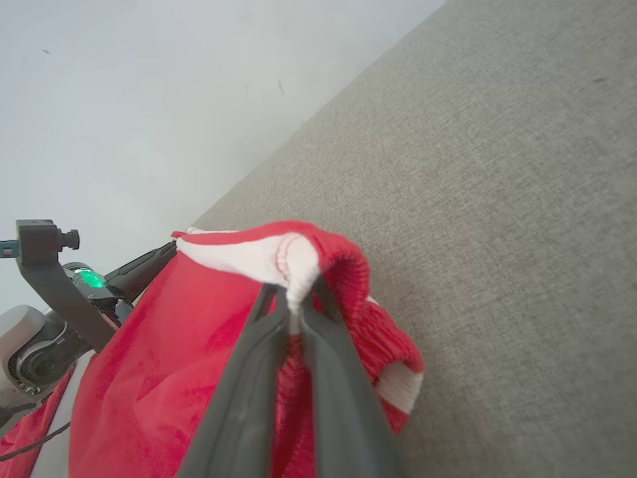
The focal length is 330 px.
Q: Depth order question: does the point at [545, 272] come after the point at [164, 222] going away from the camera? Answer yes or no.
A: no
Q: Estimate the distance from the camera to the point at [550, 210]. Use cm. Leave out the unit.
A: 8.6
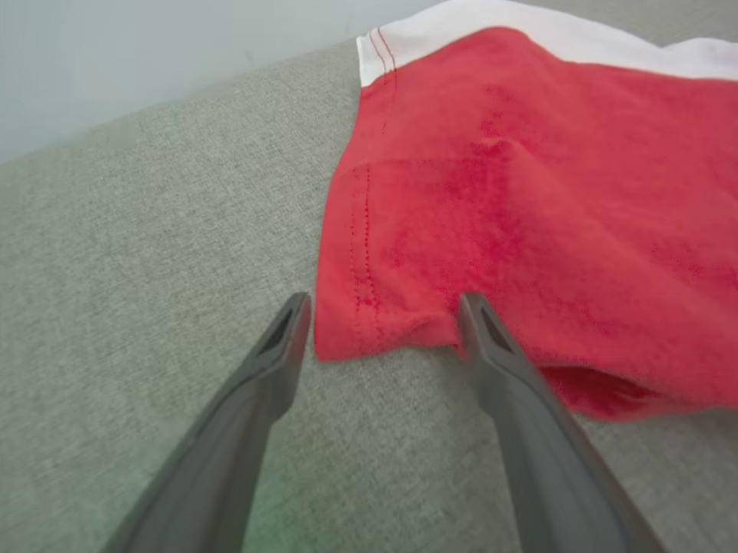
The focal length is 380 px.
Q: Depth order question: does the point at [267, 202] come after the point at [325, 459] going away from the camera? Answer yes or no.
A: yes
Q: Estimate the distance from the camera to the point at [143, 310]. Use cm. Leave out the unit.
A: 10.6
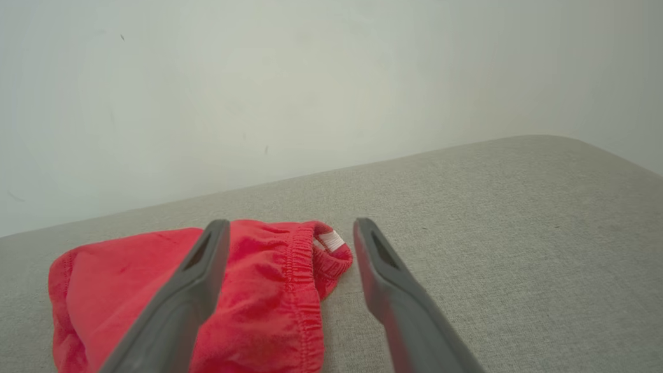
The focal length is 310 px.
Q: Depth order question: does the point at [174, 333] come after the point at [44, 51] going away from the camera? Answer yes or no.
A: no
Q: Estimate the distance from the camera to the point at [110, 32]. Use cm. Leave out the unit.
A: 46.0
